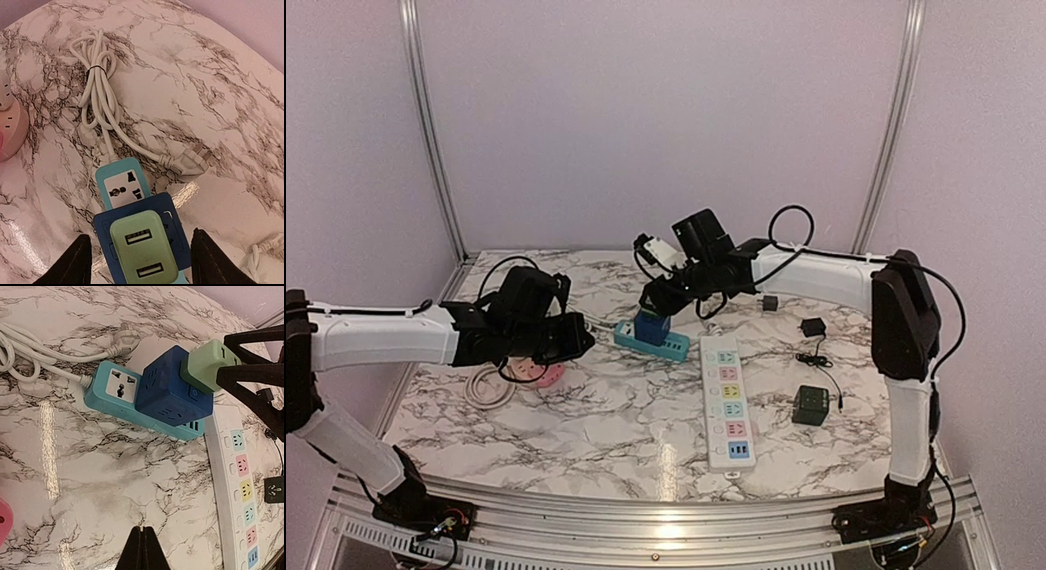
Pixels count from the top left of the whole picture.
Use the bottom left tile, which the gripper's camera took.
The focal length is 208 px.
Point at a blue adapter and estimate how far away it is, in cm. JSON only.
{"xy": [171, 393], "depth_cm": 17.8}
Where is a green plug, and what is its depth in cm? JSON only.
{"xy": [206, 365], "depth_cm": 16.1}
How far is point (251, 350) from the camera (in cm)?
53.5
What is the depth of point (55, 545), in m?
0.172
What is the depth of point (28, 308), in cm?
21.7
